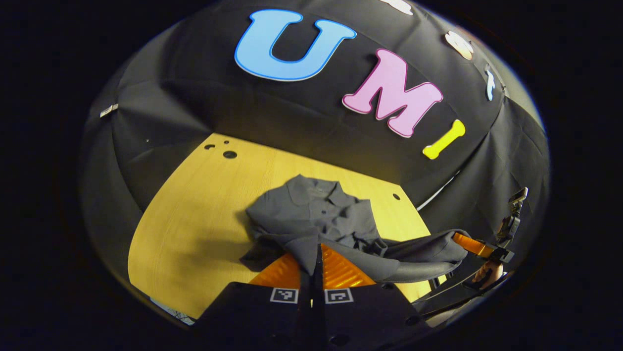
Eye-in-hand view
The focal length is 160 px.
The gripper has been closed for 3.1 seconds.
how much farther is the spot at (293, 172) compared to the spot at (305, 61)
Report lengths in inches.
10.0in

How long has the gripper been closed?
3.1 seconds

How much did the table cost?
Can't tell from the photo

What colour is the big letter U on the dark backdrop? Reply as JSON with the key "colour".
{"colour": "light blue"}

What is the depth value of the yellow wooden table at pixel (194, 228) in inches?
11.3in

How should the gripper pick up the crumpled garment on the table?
Pinch a fold or edge of the fabric gently and lift it slowly so it doesn't snag.

